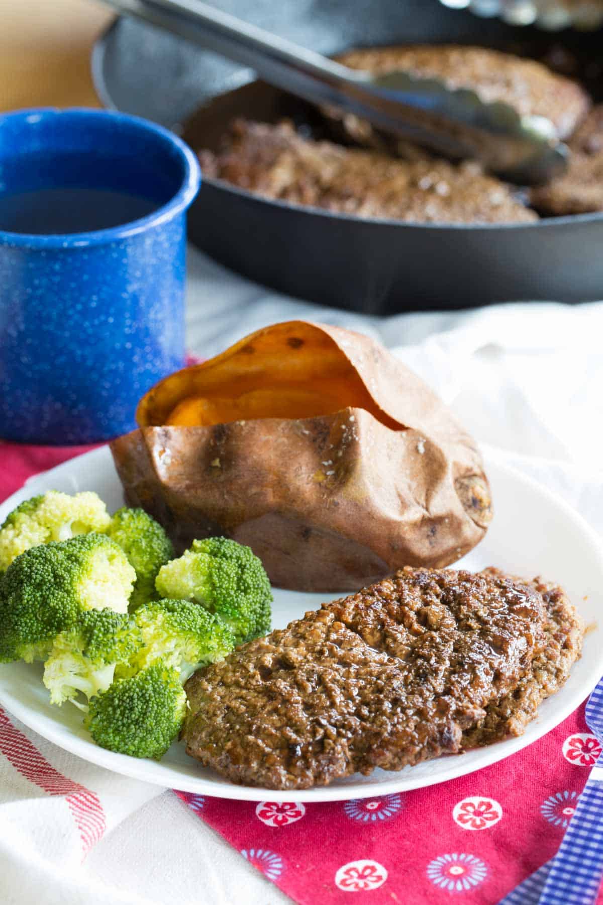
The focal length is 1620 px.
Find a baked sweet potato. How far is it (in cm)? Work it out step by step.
Pixel: (309, 459)
Opposite edges: (119, 437), (488, 497)
Size in the image = √((488 − 119)² + (497 − 437)²) = 374 px
Actual size ≈ 14.3 cm
Distance = focal length × actual size ÷ size in the image = 1620 × 14.3 ÷ 374 = 61.9 cm
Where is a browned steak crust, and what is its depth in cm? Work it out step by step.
Pixel: (381, 679)
Opposite edges: (185, 738), (576, 622)
Size in the image = √((576 − 185)² + (738 − 622)²) = 408 px
Actual size ≈ 13.7 cm
Distance = focal length × actual size ÷ size in the image = 1620 × 13.7 ÷ 408 = 54.4 cm
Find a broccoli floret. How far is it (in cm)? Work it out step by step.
Pixel: (221, 584)
Opposite edges: (173, 559), (270, 613)
Size in the image = √((270 − 173)² + (613 − 559)²) = 111 px
Actual size ≈ 4.0 cm
Distance = focal length × actual size ÷ size in the image = 1620 × 4.0 ÷ 111 = 58.4 cm
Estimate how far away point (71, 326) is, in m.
0.699
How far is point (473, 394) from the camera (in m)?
0.775
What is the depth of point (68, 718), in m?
0.555
